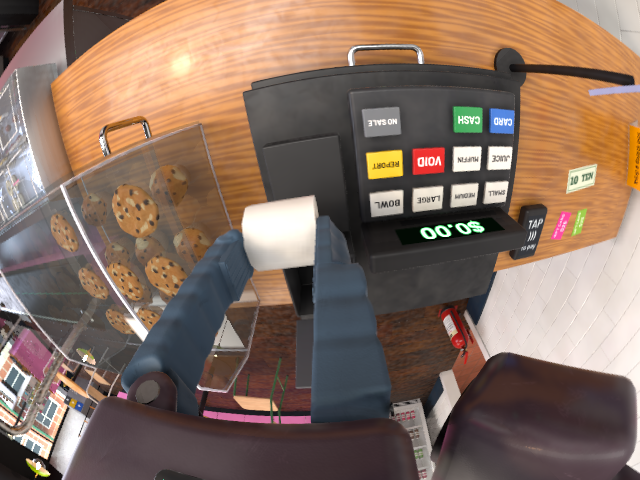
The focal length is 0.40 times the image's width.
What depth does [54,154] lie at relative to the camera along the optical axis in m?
0.33

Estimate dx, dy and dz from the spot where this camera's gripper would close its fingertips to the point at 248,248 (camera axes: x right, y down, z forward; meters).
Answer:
(-0.051, 0.007, -0.013)

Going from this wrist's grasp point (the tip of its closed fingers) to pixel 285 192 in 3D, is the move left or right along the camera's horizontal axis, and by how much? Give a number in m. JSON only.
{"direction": "left", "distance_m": 0.041}

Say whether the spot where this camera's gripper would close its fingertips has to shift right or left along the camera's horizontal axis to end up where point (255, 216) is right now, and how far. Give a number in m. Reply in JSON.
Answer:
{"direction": "left", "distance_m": 0.047}

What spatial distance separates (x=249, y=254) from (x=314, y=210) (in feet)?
0.19

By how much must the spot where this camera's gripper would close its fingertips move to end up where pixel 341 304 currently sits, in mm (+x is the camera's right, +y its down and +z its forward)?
(9, 25, -101)

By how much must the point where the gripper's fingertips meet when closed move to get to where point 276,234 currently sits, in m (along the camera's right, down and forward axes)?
(-0.030, -0.003, -0.014)

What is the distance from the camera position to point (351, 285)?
0.338 ft

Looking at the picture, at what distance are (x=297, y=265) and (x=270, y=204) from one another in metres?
0.05

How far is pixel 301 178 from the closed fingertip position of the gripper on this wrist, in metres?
0.12

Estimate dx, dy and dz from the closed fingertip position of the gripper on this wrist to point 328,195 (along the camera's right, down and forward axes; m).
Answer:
(0.011, -0.053, 0.113)

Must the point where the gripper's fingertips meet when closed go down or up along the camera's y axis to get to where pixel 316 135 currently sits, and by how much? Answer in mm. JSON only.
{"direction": "up", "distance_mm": 121}

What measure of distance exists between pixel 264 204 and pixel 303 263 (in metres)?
0.06

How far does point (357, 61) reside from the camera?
321 millimetres

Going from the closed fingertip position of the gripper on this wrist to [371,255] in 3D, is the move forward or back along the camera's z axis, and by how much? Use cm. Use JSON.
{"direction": "forward", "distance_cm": 8.9}

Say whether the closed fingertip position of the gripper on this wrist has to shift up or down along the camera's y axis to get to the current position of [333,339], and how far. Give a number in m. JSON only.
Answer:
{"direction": "down", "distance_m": 0.033}

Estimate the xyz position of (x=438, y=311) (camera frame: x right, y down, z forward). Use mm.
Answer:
(1033, 623, 2001)

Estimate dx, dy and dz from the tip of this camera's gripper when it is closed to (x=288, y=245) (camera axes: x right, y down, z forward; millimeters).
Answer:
(-21, 5, -13)

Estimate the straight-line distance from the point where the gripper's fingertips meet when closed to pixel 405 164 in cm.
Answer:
16.4

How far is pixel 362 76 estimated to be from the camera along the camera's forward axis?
0.25 m
